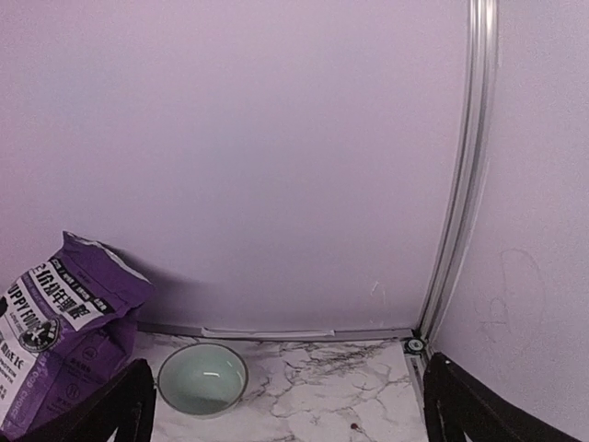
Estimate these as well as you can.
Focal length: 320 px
Tell me: the point at x=175, y=234 or the point at x=207, y=377, which is nearer the camera?
point at x=207, y=377
What's the distance to the point at x=235, y=222 from the camera position (cm)?
45.1
In this picture, how far from the camera is the point at x=152, y=16 (cm)?
33.1
In the actual world, the point at x=246, y=40 is how far from the point at x=207, y=377 (cm)?
45.2
What's the z-distance of the point at x=205, y=88 from the camera (cm)?
37.3
Please tell me the depth of the point at x=165, y=320 as seen from the camera. [cm]
54.5
